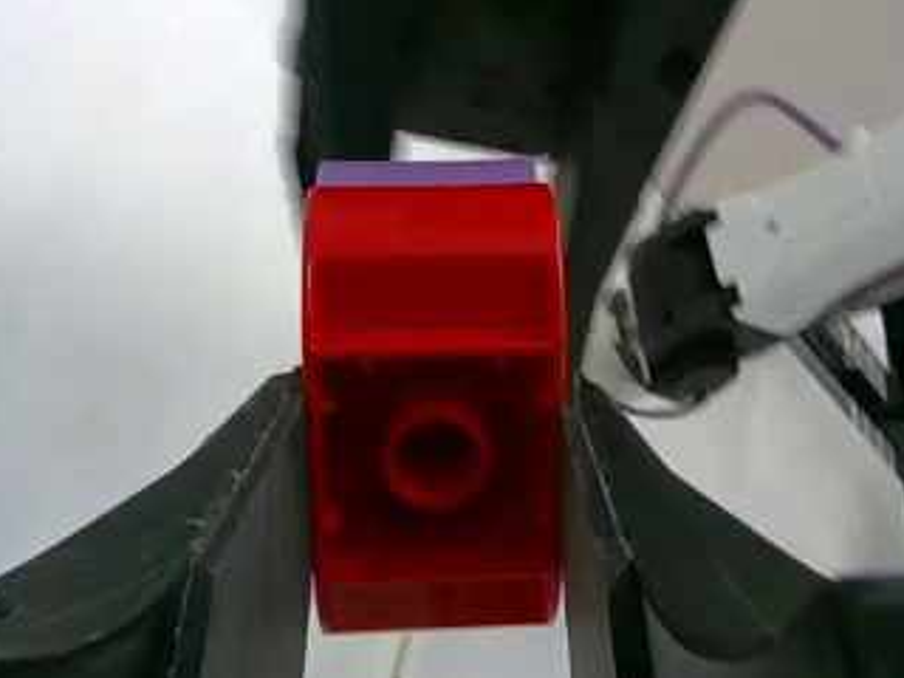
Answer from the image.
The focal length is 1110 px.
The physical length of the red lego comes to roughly 6.1 cm.
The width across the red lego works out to 3.2 cm.
